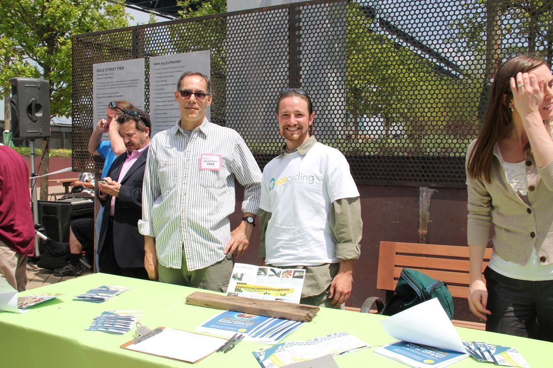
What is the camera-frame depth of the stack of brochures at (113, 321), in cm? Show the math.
Opposite edges: (86, 329), (141, 313)
Real size across the line of sight ≈ 24.2 cm
Apparent size = √((141 − 86)² + (329 − 313)²) = 57 px
Focal length ≈ 430 px
Distance = focal length × real size / apparent size = 430 × 24.2 / 57 = 182.6 cm
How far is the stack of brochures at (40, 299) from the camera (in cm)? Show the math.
Opposite edges: (17, 301), (60, 295)
Real size across the line of sight ≈ 21.0 cm
Apparent size = √((60 − 17)² + (301 − 295)²) = 43 px
Distance = focal length × real size / apparent size = 430 × 21.0 / 43 = 210.0 cm
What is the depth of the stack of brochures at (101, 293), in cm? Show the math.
Opposite edges: (76, 300), (124, 286)
Real size across the line of sight ≈ 25.8 cm
Apparent size = √((124 − 76)² + (300 − 286)²) = 50 px
Distance = focal length × real size / apparent size = 430 × 25.8 / 50 = 221.9 cm
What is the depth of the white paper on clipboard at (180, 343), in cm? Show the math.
Opposite edges: (120, 347), (226, 341)
Real size across the line of sight ≈ 38.9 cm
Apparent size = √((226 − 120)² + (347 − 341)²) = 106 px
Distance = focal length × real size / apparent size = 430 × 38.9 / 106 = 157.8 cm
